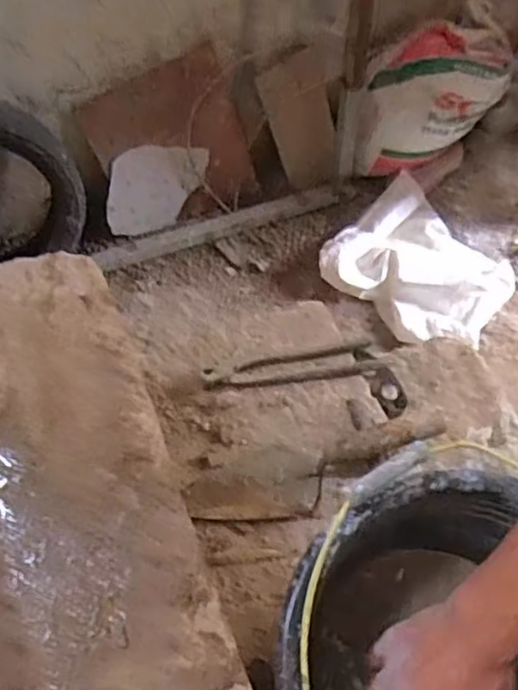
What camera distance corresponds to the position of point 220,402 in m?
0.808

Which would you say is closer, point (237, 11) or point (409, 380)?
point (409, 380)

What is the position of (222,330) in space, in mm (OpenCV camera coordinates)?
(-47, -17, 869)

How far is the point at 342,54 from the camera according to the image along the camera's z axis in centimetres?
162.2

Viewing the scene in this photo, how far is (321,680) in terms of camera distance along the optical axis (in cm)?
61.5

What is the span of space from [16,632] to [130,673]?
8.0cm

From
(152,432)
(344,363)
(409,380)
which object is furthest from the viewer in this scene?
(409,380)

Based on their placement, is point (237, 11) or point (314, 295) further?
point (314, 295)

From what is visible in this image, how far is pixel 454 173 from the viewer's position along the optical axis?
73.44 inches

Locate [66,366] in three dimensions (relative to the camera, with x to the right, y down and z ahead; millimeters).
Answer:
(-150, 17, 530)

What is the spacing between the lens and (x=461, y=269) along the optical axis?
68.23 inches

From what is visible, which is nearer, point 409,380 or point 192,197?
point 409,380

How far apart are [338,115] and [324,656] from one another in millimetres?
1390

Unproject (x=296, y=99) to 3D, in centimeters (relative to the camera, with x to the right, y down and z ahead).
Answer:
(8.9, -57.7, 167.9)

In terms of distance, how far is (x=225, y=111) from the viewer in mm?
1668

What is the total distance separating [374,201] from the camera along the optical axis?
180.4 centimetres

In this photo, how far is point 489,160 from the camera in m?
1.891

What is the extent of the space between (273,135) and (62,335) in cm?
131.7

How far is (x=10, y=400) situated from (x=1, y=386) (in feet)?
0.045

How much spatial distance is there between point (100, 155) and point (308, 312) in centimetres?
93.5

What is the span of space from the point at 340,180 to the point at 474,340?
54.7 centimetres

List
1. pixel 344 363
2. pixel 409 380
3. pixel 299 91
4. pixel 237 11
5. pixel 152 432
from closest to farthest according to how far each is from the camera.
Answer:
pixel 152 432
pixel 344 363
pixel 409 380
pixel 237 11
pixel 299 91

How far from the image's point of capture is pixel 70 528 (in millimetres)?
471
